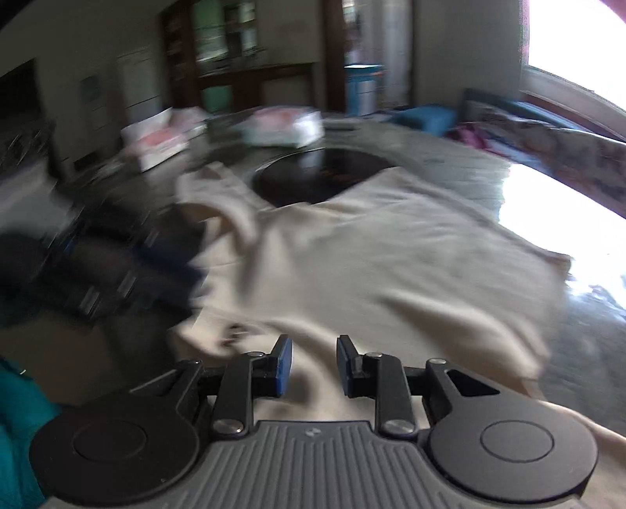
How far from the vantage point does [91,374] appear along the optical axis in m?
0.181

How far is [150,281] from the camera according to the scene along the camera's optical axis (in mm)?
164

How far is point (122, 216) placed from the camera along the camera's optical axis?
0.619 ft

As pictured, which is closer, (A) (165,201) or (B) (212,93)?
(A) (165,201)

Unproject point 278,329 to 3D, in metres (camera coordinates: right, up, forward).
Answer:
(-0.025, -0.040, 0.203)

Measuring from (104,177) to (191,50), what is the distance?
165.31 inches

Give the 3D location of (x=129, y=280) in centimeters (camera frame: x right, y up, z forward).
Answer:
(-11.1, -0.5, 15.0)

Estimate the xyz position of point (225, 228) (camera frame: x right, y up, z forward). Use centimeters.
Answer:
(-9.7, 4.9, 30.8)

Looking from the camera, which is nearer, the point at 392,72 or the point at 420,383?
the point at 420,383

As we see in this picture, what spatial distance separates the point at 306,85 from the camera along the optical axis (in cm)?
226.9

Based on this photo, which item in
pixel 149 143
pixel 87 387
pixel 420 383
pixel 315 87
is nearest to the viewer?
pixel 420 383

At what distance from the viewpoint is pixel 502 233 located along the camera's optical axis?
286 mm

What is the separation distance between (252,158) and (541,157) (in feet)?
5.549

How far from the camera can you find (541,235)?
0.958ft

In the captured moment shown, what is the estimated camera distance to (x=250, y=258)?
0.861 ft

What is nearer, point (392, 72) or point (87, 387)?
point (87, 387)

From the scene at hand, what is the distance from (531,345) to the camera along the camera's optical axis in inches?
6.82

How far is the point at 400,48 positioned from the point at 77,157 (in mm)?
5203

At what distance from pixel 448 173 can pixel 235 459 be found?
1.588ft

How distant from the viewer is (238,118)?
759 millimetres

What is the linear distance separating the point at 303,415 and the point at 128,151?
1.982 feet

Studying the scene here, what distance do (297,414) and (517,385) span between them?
5.91 inches

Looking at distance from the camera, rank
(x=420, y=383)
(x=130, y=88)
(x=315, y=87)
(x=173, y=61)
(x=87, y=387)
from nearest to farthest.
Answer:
(x=420, y=383) < (x=87, y=387) < (x=315, y=87) < (x=130, y=88) < (x=173, y=61)
